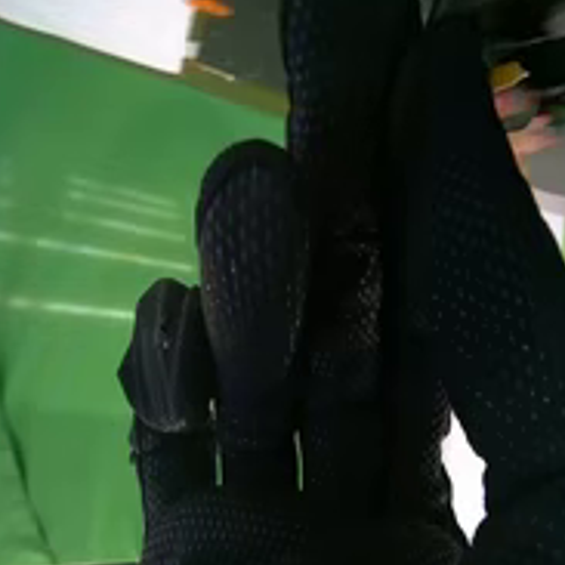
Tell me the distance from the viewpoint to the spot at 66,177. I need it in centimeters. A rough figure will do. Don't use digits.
One hundred nine centimetres
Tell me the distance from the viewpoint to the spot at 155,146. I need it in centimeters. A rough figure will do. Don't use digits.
One hundred seventeen centimetres
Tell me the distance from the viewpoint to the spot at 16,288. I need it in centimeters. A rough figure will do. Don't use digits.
One hundred ten centimetres
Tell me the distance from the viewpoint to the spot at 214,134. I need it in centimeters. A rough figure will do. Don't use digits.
One hundred twenty-two centimetres
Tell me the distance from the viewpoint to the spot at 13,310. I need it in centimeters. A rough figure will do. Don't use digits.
One hundred twelve centimetres
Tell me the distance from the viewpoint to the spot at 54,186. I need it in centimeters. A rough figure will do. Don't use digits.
One hundred eight centimetres
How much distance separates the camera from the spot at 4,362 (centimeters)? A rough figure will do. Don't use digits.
One hundred fourteen centimetres
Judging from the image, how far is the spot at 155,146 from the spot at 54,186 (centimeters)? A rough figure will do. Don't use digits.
Thirty-one centimetres
